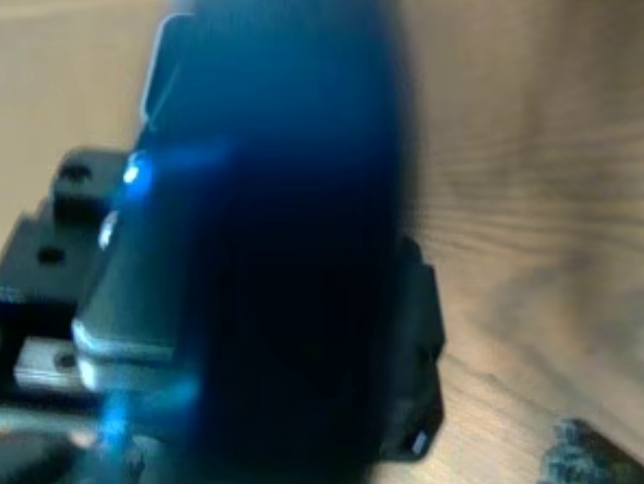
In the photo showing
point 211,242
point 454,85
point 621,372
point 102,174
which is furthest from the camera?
point 454,85

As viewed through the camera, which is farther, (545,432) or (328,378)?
(545,432)

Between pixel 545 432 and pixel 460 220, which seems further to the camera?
pixel 460 220

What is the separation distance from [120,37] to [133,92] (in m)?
0.06

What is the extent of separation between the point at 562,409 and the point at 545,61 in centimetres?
15.3

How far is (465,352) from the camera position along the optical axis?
0.41 metres

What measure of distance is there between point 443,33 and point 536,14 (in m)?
0.08

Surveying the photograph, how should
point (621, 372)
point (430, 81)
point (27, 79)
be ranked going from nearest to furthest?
1. point (621, 372)
2. point (430, 81)
3. point (27, 79)

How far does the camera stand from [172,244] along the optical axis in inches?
4.72

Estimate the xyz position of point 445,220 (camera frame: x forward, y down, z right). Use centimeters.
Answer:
(39.9, -1.2, 7.0)

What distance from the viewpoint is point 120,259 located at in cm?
12.1

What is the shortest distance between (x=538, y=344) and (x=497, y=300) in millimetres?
36

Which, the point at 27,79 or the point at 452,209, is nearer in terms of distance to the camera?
the point at 452,209

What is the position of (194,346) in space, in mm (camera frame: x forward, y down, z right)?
(123, 18, -22)

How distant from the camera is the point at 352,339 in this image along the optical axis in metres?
0.13

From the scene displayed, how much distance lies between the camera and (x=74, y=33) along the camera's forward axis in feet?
2.45

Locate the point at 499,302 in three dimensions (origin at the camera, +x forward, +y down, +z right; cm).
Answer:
(35.6, 3.1, 9.0)

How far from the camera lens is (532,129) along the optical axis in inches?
11.87

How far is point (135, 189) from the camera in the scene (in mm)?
118

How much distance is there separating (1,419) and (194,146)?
0.252ft

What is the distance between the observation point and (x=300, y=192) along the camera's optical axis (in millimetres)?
119

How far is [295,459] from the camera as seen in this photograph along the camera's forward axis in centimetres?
12.9

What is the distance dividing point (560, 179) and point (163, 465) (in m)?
0.22
